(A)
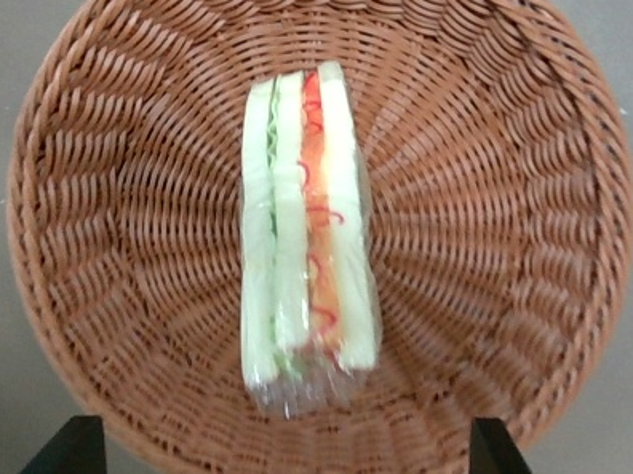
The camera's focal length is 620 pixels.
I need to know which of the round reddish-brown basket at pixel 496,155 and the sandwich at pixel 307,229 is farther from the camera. My answer is the round reddish-brown basket.
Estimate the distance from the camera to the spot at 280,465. It's roughly 33.1 cm from the lens.
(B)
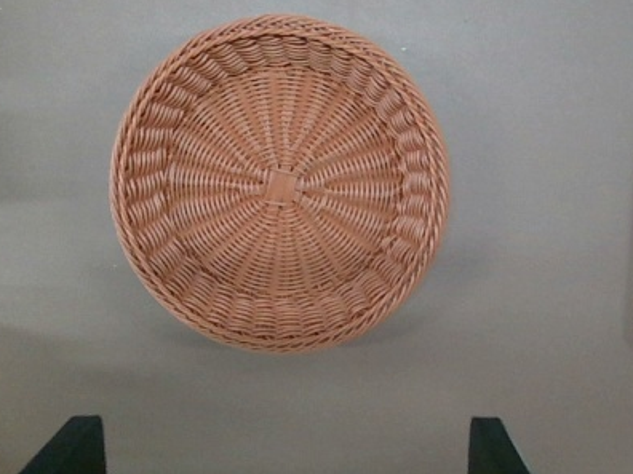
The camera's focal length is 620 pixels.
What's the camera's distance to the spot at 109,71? That's 57.3 cm.
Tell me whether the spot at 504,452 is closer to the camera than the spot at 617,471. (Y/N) Y
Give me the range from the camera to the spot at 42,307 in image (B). Approximately 61.5 cm.
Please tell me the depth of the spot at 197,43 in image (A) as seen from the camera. About 31.5 cm.
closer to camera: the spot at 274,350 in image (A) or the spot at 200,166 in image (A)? The spot at 274,350 in image (A).
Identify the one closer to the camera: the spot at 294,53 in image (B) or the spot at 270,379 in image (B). I'd say the spot at 294,53 in image (B).
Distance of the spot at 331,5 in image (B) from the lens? 56.1 cm, roughly.
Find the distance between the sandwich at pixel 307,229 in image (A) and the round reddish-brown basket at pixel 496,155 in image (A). I get 12.2 cm.
